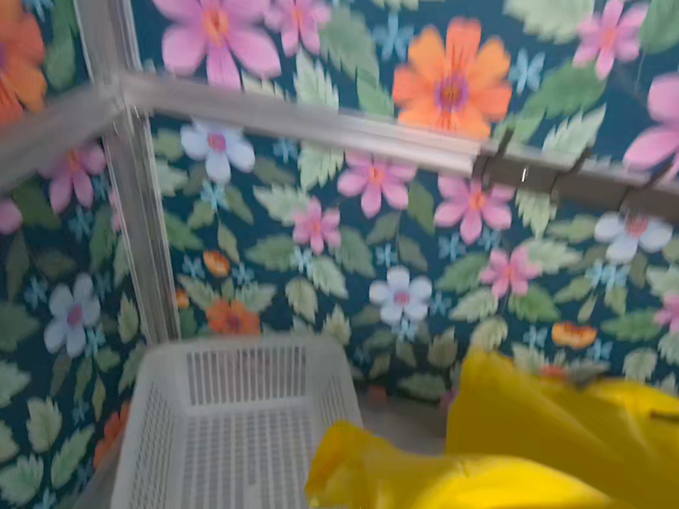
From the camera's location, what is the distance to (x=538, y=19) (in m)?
0.41

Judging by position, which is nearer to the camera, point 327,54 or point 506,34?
point 506,34

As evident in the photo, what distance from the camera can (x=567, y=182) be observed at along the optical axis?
444 mm

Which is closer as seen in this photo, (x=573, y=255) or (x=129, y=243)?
(x=573, y=255)

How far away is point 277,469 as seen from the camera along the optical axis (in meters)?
0.57

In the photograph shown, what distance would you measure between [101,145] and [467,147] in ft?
1.33

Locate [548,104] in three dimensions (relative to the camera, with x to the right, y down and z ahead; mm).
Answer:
(214, -142, 444)

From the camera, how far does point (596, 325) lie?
1.913 feet

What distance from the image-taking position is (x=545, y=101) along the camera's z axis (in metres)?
0.44

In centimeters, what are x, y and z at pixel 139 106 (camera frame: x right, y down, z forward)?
(-21.1, -14.5, 49.6)

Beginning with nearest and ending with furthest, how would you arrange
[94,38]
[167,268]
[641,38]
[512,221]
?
[641,38] → [94,38] → [512,221] → [167,268]

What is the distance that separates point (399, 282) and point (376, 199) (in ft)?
0.40

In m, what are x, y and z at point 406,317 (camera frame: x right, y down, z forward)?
(0.099, 0.089, 0.629)

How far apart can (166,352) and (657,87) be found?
62.4 centimetres

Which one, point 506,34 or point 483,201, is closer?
point 506,34

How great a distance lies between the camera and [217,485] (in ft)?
1.80

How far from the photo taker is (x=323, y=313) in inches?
25.45

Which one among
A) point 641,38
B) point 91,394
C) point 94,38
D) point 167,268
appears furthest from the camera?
point 167,268

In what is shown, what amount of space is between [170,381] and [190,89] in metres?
0.34

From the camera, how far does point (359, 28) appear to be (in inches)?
17.36

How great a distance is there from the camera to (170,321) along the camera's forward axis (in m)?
0.69

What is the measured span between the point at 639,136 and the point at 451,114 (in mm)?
197

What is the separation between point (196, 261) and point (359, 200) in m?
0.25
